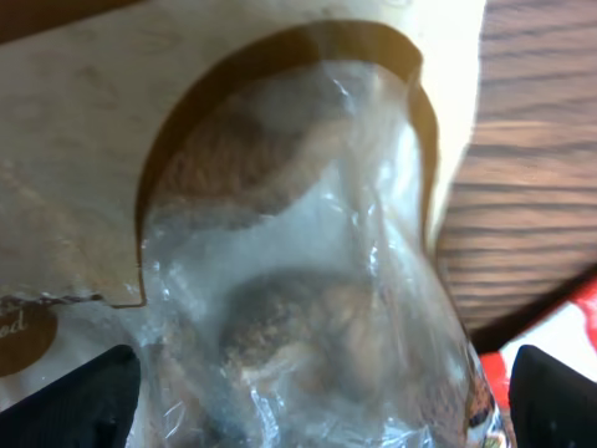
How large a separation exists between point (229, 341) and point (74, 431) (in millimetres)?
39

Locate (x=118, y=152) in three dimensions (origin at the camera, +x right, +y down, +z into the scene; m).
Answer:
(-0.041, -0.016, 0.095)

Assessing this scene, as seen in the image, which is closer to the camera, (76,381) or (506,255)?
(76,381)

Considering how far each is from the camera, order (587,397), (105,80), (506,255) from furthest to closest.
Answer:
(506,255), (105,80), (587,397)

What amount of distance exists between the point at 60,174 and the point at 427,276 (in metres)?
0.094

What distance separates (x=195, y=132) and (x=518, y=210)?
8.6 cm

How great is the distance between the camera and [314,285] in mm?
105

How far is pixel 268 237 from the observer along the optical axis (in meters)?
0.102

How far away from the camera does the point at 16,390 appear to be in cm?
10.6

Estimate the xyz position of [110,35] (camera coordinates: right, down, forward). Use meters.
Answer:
(-0.039, -0.039, 0.085)

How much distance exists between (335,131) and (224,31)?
0.105ft

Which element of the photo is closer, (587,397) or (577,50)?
(587,397)

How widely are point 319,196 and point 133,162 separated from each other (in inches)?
1.74

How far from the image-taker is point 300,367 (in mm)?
109

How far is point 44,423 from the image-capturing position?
2.81 inches

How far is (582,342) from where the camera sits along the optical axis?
0.114m

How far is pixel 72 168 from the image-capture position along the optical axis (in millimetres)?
95

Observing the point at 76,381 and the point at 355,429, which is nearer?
the point at 76,381

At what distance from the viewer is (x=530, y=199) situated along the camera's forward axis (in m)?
0.106

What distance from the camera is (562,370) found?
3.02 inches

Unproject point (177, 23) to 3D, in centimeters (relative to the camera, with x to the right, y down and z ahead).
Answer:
(-2.5, -4.1, 8.4)

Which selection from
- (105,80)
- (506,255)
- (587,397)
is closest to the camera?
(587,397)
